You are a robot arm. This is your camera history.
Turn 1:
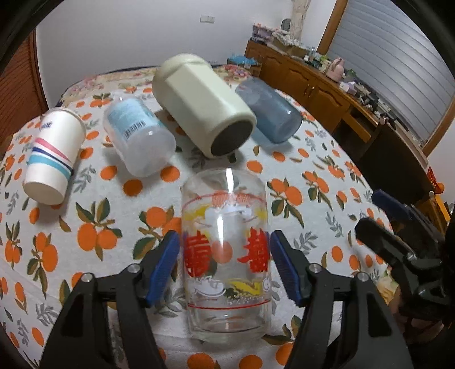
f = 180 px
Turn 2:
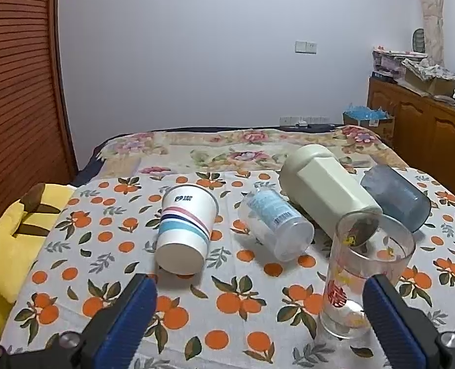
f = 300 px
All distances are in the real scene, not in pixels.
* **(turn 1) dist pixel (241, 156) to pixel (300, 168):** 9 cm
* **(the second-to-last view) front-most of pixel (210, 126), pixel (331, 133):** Pixel (210, 126)
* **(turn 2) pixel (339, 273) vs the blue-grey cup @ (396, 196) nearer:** Pixel (339, 273)
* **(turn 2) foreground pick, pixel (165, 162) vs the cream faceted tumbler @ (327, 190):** The cream faceted tumbler @ (327, 190)
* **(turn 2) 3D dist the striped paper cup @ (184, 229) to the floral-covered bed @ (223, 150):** 104 cm
